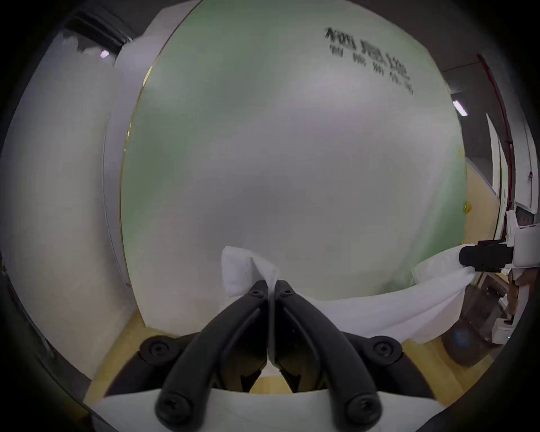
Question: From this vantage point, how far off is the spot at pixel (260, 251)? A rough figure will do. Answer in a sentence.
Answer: It's roughly 28 cm from the lens.

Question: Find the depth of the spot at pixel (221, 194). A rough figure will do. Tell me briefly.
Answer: Looks like 24 cm.

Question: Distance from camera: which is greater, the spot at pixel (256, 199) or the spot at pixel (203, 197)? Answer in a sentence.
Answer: I'd go with the spot at pixel (256, 199).

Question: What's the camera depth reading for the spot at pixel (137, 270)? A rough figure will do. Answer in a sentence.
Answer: I'd estimate 20 cm.

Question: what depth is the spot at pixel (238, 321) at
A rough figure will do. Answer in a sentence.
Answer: I'd estimate 6 cm.

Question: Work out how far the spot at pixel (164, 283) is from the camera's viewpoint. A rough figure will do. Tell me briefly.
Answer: Somewhere near 22 cm.

